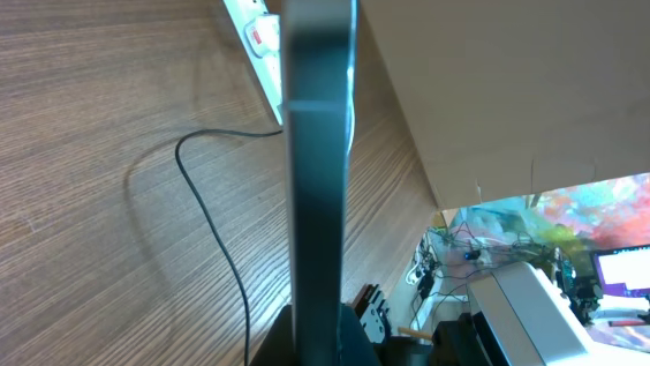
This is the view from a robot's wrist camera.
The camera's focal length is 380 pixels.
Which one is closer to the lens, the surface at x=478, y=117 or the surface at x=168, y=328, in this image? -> The surface at x=168, y=328
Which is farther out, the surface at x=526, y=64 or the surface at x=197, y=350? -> The surface at x=526, y=64
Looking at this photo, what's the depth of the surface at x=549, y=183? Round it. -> 81 centimetres
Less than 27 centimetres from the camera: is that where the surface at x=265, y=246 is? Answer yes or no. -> No
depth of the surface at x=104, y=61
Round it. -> 38 centimetres
